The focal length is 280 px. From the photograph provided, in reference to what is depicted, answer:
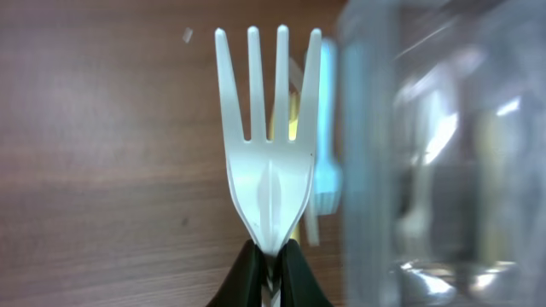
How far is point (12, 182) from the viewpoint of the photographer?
0.734 feet

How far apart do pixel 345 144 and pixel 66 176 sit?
23.8 cm

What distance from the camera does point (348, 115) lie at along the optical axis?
0.801 ft

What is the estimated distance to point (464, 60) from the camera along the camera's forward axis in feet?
0.818

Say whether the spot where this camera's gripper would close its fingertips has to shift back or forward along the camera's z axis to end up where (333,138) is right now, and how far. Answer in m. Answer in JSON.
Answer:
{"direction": "forward", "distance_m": 0.149}

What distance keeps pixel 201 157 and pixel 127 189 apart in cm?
6.8

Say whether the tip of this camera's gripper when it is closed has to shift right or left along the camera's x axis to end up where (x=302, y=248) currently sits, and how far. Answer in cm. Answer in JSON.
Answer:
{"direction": "right", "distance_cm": 2.7}

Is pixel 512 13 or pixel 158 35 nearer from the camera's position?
pixel 158 35

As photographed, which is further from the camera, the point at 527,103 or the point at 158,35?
the point at 527,103

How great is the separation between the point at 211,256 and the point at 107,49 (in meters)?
0.194

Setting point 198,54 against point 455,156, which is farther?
point 455,156

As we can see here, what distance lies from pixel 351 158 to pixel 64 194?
0.808ft

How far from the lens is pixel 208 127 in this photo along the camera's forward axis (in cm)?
23.5

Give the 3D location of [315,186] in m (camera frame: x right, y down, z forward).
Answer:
(0.037, 0.028, 0.243)

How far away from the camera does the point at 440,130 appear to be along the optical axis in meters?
0.253

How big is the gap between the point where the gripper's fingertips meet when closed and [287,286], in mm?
26

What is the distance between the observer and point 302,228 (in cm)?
24.8

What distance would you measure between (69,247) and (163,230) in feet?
0.258

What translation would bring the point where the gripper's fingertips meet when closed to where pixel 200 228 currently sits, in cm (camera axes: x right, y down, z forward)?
(-6.2, 3.1, 14.5)

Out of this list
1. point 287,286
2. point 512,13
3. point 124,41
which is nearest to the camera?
point 287,286

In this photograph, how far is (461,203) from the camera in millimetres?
260

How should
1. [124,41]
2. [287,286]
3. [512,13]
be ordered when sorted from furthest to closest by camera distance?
[512,13] → [124,41] → [287,286]

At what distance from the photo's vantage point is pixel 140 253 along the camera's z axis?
0.237 metres

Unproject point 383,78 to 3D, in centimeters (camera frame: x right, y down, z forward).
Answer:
(9.8, -6.7, 24.5)

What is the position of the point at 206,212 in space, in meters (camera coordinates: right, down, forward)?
(-0.058, 0.051, 0.240)

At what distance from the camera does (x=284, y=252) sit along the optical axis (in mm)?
83

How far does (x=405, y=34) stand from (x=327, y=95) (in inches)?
3.53
